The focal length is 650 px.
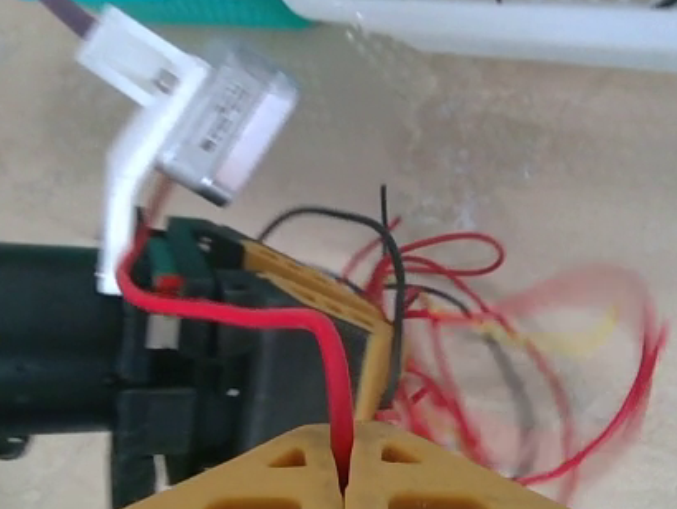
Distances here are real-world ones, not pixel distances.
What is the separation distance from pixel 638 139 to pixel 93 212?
374mm

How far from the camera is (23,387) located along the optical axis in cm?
17.4

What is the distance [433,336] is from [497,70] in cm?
15.8

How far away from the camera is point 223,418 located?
0.190 meters

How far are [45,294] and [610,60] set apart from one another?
29.5cm

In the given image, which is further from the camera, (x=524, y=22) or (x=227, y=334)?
(x=524, y=22)

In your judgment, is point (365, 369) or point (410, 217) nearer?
point (365, 369)

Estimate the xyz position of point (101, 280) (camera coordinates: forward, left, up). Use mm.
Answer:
(186, 67, -7)

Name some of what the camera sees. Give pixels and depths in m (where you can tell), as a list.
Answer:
- knot [514,326]: 0.337 m
- red cable [241,316]

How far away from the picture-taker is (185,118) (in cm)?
17.0

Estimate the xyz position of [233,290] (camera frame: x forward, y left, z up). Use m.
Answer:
(0.183, 0.029, -0.010)

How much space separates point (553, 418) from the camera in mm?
319

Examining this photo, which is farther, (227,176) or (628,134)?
(628,134)

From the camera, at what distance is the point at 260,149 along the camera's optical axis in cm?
17.8

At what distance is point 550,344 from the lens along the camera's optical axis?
0.327 meters

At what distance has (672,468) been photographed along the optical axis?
0.293 meters

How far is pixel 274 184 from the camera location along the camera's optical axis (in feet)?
1.386
